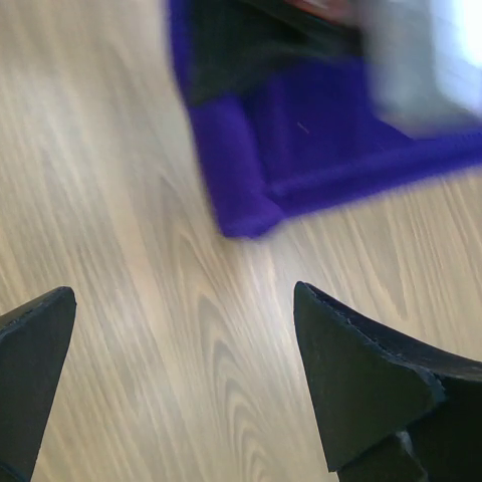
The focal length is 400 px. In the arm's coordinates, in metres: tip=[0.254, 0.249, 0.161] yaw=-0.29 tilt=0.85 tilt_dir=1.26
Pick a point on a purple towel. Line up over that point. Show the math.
Purple towel: at (275, 151)
Spot straight below the gripper: (187, 266)
Error right in the image ≈ 0.062 m
Error up in the image ≈ 0.079 m
Image right, in the arm's axes = (cos(yaw), sin(yaw)) = (cos(-0.29), sin(-0.29)) = (0.958, -0.286)
Image up, in the arm's axes = (-sin(yaw), cos(yaw)) = (0.286, 0.958)
Move = error right × image right + error up × image up = 0.062 × (0.958, -0.286) + 0.079 × (0.286, 0.958) = (0.082, 0.058) m
Goal = tip + move = (0.254, 0.249) + (0.082, 0.058) = (0.336, 0.307) m
Distance to move = √(0.082² + 0.058²) = 0.100 m
Lined up already (within 0.02 m)? 0.100 ≥ 0.02, so no
